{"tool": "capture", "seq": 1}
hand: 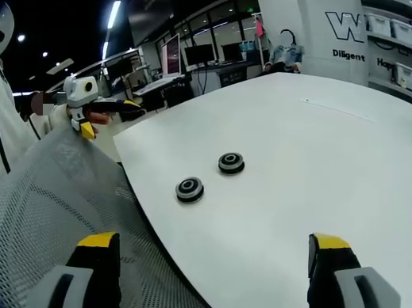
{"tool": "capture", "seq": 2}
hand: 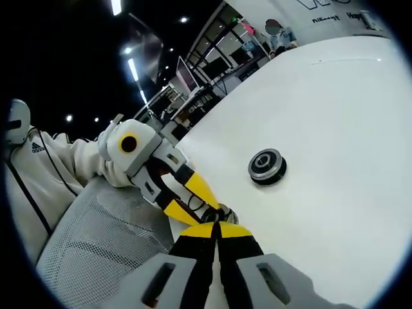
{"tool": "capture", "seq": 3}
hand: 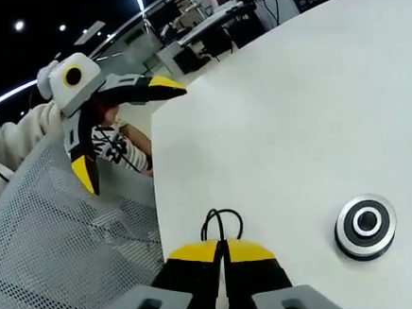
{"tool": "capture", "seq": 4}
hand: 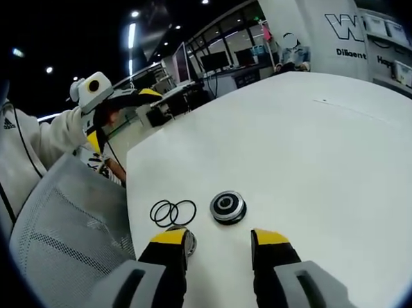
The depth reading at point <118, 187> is 12.7 inches.
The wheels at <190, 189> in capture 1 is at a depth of 9.4 inches.
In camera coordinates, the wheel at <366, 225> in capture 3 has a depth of 3.3 inches.
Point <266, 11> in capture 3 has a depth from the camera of 65.6 inches.
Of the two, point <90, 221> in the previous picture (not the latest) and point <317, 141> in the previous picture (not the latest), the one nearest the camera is point <317, 141> in the previous picture (not the latest).
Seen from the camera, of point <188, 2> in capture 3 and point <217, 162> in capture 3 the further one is point <188, 2> in capture 3.
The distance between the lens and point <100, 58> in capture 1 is 158.2 inches.
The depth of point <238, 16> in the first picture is 113.0 inches.
